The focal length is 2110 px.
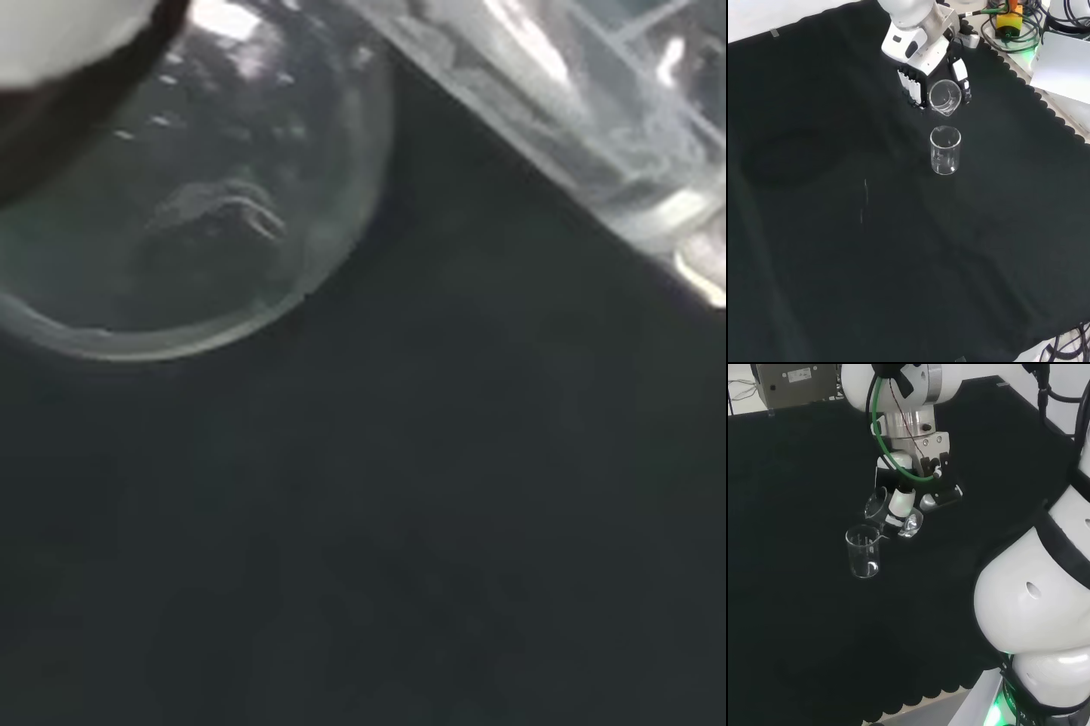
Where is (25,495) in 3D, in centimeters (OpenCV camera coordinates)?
(-4.1, 1.6, 26.0)

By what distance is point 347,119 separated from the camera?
0.895ft

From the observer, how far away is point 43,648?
0.25m

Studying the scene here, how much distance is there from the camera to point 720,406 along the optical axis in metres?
0.25

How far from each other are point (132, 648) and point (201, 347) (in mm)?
39

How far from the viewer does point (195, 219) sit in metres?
0.27

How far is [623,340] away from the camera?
25.8 centimetres

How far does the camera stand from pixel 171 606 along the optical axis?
9.94 inches

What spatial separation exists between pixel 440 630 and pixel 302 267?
0.05 metres

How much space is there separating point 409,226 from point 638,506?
0.152ft

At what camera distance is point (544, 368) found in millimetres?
258

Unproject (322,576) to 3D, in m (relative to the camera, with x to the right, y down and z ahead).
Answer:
(-0.005, 0.025, 0.251)

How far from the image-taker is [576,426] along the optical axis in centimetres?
25.4

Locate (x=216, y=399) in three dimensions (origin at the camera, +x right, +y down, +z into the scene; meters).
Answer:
(-0.018, 0.005, 0.262)

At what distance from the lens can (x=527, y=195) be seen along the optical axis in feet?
0.88
